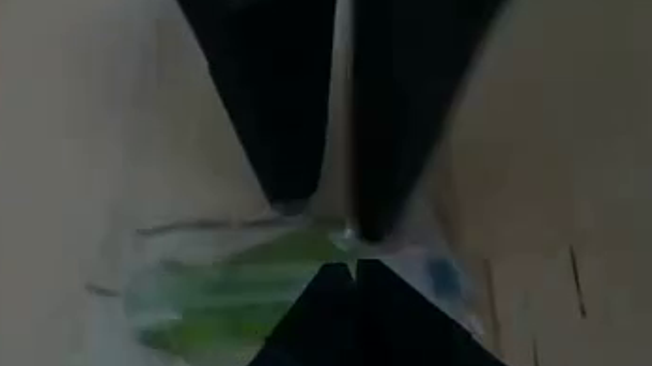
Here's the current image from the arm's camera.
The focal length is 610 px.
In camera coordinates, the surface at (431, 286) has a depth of 127mm.
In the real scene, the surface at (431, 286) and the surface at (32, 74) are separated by 124mm, point to point.
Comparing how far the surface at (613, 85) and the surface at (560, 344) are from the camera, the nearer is the surface at (560, 344).
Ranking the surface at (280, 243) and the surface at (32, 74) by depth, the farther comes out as the surface at (32, 74).
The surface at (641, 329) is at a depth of 119mm.
